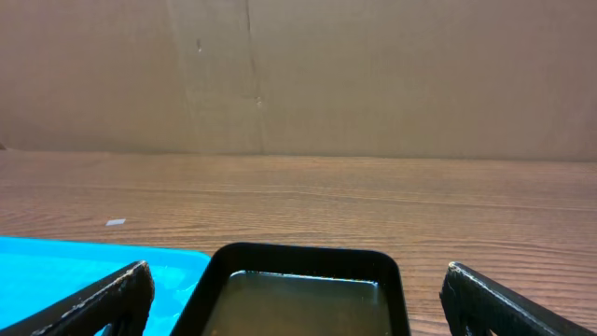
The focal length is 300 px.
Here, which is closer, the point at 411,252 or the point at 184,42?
the point at 411,252

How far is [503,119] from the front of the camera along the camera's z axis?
0.559 m

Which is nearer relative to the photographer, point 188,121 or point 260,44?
point 260,44

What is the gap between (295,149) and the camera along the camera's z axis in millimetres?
651

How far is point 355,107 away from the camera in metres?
0.589

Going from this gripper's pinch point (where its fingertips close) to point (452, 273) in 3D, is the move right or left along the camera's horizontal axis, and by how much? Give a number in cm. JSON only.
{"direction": "right", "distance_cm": 4.7}

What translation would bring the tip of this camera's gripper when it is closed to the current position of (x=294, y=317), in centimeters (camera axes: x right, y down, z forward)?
(-0.1, 10.9, 19.3)

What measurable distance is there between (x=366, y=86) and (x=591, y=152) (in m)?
0.441

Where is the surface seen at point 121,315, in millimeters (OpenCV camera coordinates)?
(-46, 40, 80)

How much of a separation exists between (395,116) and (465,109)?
0.124 meters

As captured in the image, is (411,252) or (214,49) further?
(214,49)

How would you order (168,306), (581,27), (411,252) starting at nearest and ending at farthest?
(168,306)
(411,252)
(581,27)

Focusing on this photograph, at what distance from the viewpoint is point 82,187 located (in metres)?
0.564

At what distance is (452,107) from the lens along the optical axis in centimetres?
56.2

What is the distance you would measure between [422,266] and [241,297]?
0.671 feet

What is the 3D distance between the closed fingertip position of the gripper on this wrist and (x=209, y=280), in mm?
231

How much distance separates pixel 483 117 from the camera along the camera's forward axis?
1.842 ft

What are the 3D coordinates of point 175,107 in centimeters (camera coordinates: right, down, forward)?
(-25.6, -12.6, 64.4)

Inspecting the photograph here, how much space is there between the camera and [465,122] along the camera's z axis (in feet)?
1.873

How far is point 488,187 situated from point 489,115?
14.8cm

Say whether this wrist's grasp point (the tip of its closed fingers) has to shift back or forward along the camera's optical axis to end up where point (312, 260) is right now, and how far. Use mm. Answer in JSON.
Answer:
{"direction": "forward", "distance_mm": 228}

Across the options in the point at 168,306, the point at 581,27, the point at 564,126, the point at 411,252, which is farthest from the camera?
the point at 564,126

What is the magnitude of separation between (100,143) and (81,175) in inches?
5.53

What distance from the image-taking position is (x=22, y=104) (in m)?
0.710

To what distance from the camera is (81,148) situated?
745 millimetres

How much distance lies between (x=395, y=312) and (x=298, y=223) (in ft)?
0.616

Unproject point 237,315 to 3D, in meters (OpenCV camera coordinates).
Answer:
(-0.057, 0.143, 0.292)
